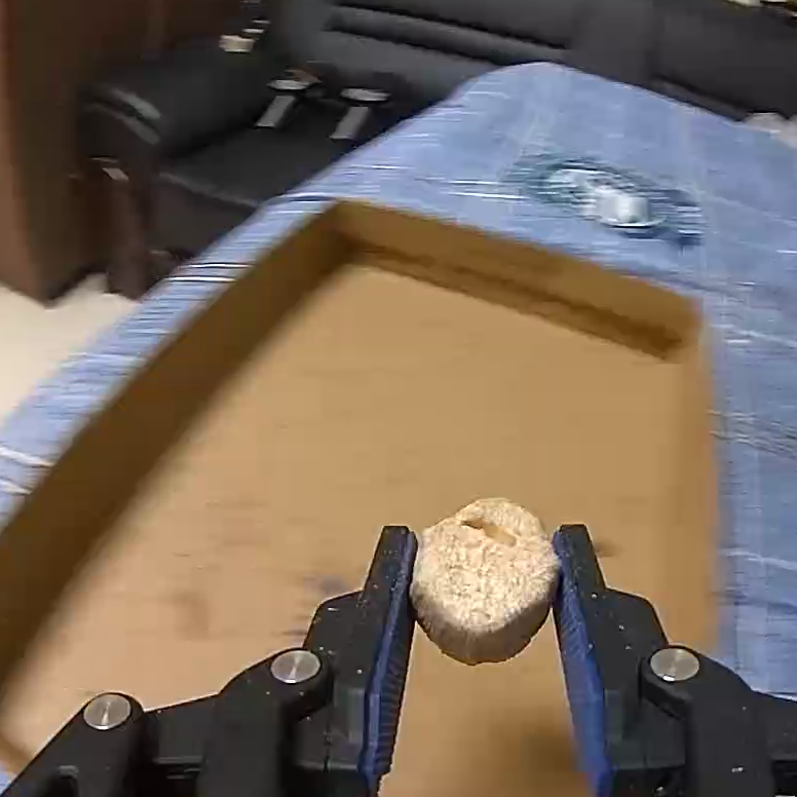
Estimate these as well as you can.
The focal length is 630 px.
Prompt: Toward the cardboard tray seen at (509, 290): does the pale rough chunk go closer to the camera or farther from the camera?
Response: farther

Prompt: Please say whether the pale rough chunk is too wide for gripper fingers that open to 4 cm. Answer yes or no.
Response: no

